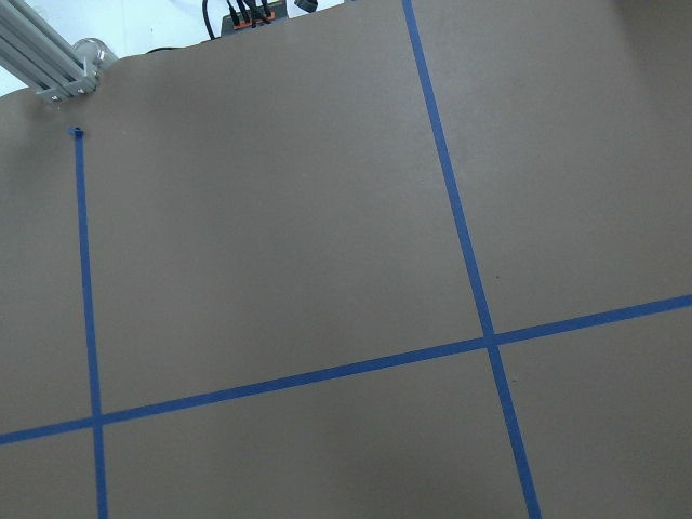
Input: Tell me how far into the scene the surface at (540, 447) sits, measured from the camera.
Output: roughly 17.1in
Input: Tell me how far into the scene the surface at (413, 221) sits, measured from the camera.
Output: roughly 19.6in
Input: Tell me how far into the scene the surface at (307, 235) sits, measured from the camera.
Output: roughly 20.1in
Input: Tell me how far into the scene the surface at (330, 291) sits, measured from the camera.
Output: roughly 19.4in
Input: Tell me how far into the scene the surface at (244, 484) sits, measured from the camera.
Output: roughly 18.2in
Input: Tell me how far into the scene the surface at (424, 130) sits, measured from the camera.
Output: roughly 20.4in
